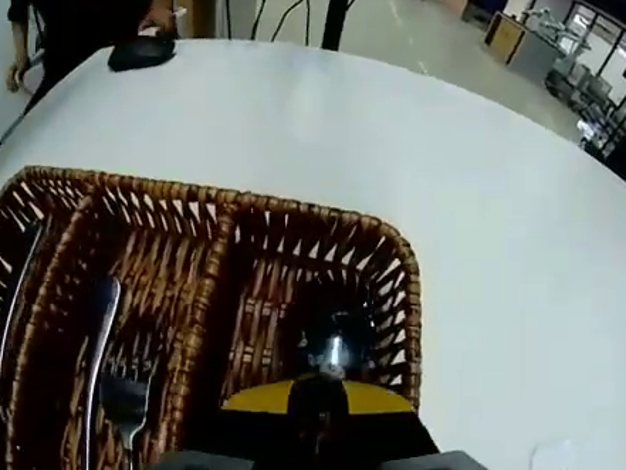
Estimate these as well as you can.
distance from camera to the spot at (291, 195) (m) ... 0.202
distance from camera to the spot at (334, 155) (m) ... 0.231
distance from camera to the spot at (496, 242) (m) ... 0.208
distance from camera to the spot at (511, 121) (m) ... 0.349
